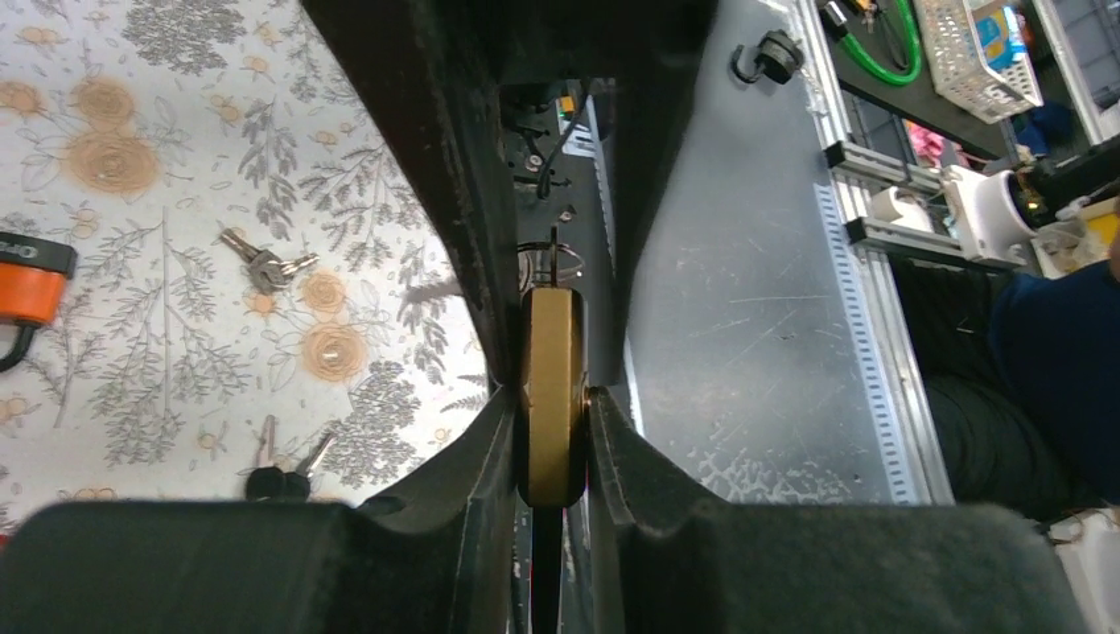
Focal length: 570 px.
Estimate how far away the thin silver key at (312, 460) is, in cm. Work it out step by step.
True size ~ 3.0 cm
Edges: (301, 474), (334, 436)
Apparent size = sqrt((334 - 301)**2 + (474 - 436)**2) = 50 px
Depth = focal length * true size / apparent size = 570 * 3.0 / 50 = 34.2 cm
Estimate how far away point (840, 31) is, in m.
0.918
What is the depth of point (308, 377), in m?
0.364
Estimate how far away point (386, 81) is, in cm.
9.3
